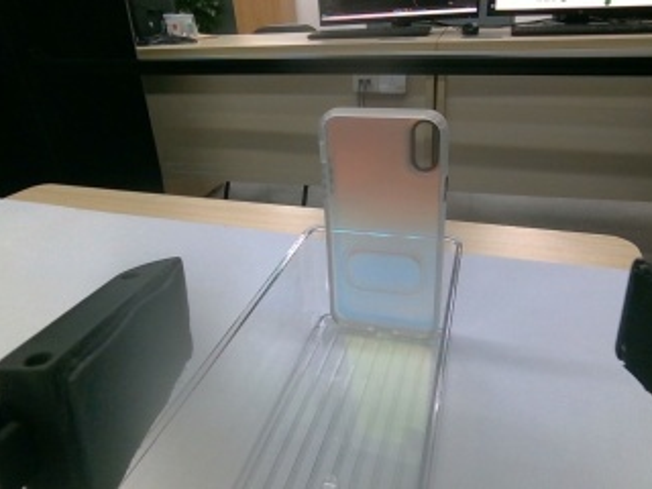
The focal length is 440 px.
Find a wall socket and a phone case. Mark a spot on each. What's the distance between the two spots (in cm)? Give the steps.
Wall socket: pixel (373, 84), depth ≈ 137.4 cm
Phone case: pixel (382, 143), depth ≈ 24.7 cm
Difference in the image plane ≈ 44.5 cm
Depth difference = 137.4 − 24.7 = 112.7 cm
Total distance = √(difference in the image plane² + depth difference²) = √(44.5² + 112.7²) = 121.2 cm
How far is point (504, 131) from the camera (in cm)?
138.1
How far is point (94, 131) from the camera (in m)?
1.206
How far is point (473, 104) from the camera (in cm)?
136.0
